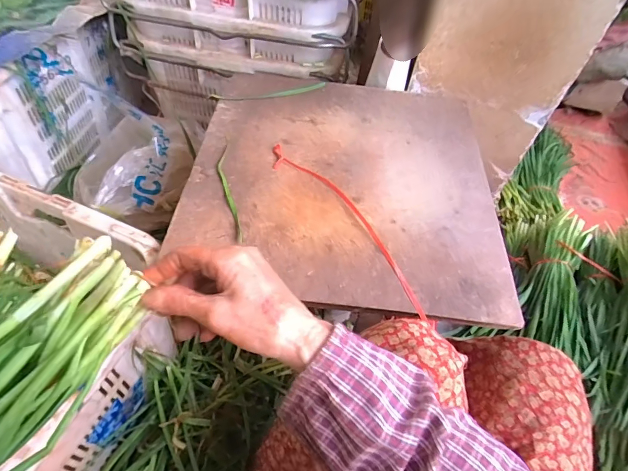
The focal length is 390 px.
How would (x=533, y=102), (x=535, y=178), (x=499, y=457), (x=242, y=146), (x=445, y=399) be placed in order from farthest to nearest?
(x=535, y=178) → (x=533, y=102) → (x=242, y=146) → (x=445, y=399) → (x=499, y=457)

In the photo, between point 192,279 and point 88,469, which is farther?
point 88,469

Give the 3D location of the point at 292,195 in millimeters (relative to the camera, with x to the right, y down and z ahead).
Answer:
(-29, -55, 527)

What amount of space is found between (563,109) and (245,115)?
120.9cm

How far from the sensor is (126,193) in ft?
2.323

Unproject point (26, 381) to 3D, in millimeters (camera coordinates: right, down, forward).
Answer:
(-167, 85, 227)

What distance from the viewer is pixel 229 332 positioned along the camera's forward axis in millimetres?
268

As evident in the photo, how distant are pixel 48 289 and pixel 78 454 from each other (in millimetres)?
320

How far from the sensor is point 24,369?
227mm

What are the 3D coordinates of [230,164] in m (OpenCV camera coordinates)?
(-0.118, -0.101, 0.555)

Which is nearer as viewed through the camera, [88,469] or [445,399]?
[445,399]

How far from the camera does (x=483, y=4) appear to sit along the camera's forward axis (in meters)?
0.593

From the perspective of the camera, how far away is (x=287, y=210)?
0.511m

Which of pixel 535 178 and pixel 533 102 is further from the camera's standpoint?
pixel 535 178

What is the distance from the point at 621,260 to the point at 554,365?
51.1cm

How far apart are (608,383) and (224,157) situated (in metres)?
0.725

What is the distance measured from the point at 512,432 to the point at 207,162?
494mm

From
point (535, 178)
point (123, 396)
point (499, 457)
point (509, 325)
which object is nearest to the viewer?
point (499, 457)

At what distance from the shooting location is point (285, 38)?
73.5 cm

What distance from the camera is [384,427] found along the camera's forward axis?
25.4cm

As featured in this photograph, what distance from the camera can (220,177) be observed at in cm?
53.7

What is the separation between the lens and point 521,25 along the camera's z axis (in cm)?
59.0

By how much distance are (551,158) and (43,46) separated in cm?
124.6
